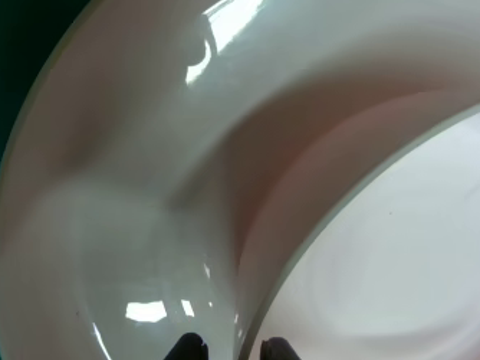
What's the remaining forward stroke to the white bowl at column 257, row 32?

4.3 centimeters

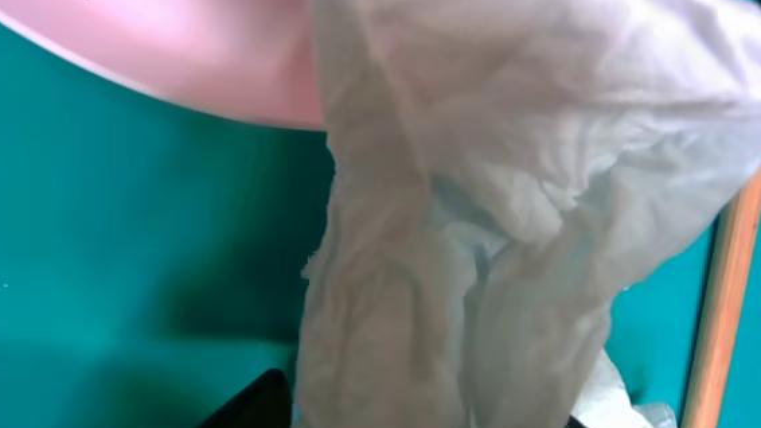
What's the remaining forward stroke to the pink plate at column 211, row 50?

1.7 centimeters

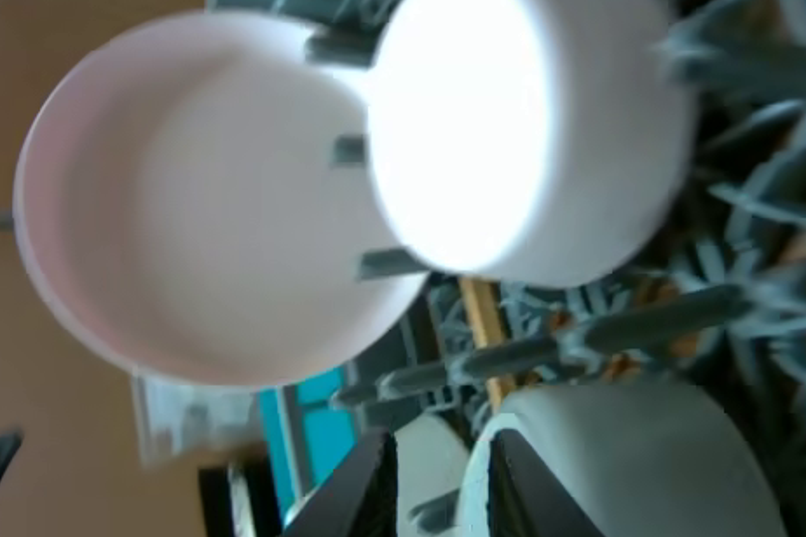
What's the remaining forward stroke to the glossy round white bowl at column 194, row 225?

16.7 centimeters

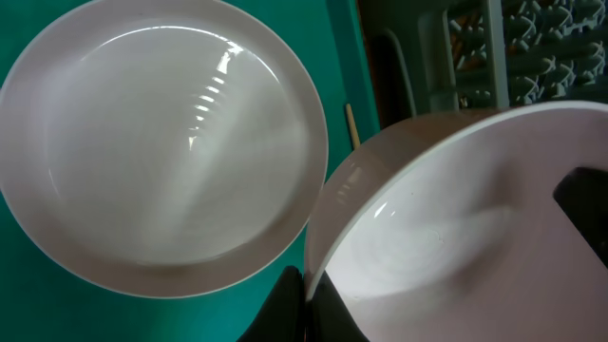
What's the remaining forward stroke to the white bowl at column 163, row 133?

12.1 centimeters

